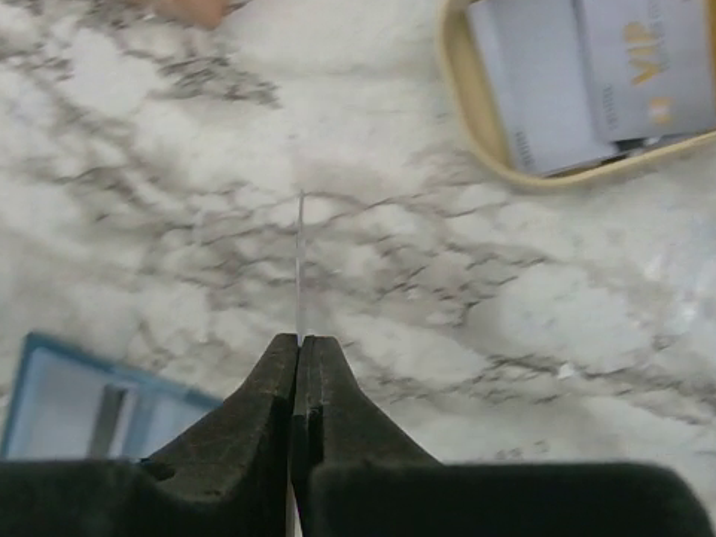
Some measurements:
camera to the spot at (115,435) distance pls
Close to 32.8 cm.

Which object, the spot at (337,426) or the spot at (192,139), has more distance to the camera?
The spot at (192,139) is the more distant one.

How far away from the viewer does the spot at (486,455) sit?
Looks like 30.6 cm.

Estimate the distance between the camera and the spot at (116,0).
Its depth is about 34.0 cm.

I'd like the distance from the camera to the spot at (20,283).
35.2 cm, roughly.

